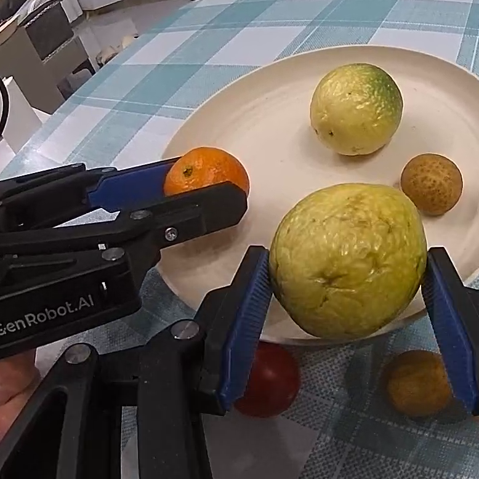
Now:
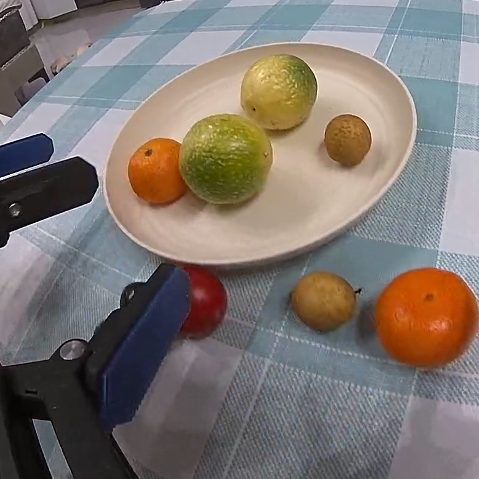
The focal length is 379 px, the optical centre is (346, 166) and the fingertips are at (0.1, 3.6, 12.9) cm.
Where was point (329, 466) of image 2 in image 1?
out of view
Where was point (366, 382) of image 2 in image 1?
[461, 471]
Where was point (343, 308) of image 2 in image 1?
[445, 395]
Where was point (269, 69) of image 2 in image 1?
[349, 84]
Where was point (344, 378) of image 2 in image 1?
[437, 467]
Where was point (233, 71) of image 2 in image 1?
[295, 77]
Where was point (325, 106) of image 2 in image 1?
[408, 124]
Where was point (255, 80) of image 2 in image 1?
[331, 97]
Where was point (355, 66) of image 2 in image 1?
[443, 77]
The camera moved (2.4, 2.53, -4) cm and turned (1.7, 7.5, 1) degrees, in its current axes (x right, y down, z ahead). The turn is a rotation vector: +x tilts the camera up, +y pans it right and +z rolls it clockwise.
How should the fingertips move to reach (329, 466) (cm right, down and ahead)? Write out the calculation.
Same point in image 1: out of view, so can't triangulate
Depth: about 12.2 cm
Right of the camera: about -0.7 cm
Down from the camera: about 12.6 cm
From the fingertips = (right, down, depth) - fingertips = (-0.7, 12.6, 12.2) - (0.1, 3.6, 12.9) = (-0.8, 9.0, -0.7) cm
Between the fingers? no
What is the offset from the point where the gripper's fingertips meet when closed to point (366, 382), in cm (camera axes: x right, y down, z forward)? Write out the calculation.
Same point in image 1: (461, 471)
Lens distortion: too large to triangulate
Depth: about 14.9 cm
Right of the camera: about 0.8 cm
Down from the camera: about 9.6 cm
From the fingertips = (right, down, depth) - fingertips = (0.8, 9.6, 14.9) - (0.1, 3.6, 12.9) = (0.7, 6.0, 2.0) cm
Between the fingers? no
